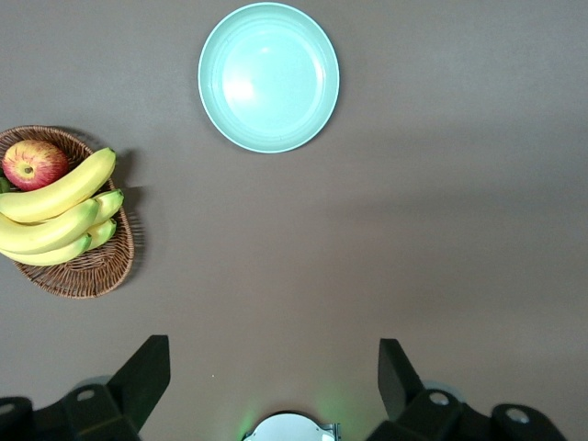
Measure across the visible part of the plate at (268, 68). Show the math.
Actual size ≈ 19.8 cm
Edges: (198, 78), (338, 78)
Size in the image = 338 − 198 = 140 px
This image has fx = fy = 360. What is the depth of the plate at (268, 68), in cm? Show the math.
Distance = focal length × actual size / size in the image = 360 × 19.8 / 140 = 50.9 cm
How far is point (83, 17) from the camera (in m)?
0.493
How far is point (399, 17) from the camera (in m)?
0.501
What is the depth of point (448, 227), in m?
0.593
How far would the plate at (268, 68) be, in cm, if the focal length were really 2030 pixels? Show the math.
Distance = focal length × actual size / size in the image = 2030 × 19.8 / 140 = 287.1 cm
